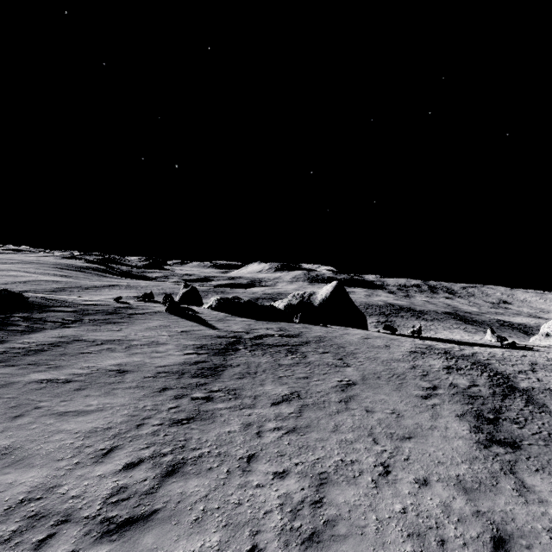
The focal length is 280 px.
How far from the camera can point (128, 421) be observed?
382 inches

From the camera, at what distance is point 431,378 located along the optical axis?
16891 mm

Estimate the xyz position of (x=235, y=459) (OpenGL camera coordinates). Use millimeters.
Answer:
(-1199, -5479, -8250)

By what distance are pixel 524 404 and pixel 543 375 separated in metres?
8.00

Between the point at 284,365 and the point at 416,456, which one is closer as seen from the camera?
the point at 416,456

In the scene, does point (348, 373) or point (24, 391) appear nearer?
point (24, 391)

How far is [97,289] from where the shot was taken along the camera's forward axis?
7375cm

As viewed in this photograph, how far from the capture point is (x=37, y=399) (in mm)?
10531

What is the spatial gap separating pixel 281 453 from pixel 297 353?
10.7m

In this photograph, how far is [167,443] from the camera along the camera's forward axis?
870cm

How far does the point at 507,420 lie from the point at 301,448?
32.8ft

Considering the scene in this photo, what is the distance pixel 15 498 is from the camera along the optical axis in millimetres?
6305

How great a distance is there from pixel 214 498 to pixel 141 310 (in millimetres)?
23186

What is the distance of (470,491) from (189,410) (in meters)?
9.40

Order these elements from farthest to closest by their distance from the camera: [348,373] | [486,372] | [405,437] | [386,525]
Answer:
[486,372] → [348,373] → [405,437] → [386,525]

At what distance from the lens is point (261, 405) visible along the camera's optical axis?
11.6 metres

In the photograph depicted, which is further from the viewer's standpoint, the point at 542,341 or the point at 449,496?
the point at 542,341

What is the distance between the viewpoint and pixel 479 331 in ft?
214

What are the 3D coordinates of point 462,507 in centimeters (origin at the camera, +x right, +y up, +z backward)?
(483, -599, -714)

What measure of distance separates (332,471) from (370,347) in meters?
16.1

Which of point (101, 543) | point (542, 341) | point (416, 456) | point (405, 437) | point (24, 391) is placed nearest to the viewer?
point (101, 543)

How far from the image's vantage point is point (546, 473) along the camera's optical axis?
879 centimetres

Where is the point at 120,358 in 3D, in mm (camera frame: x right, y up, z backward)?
(-8655, -4579, -15344)
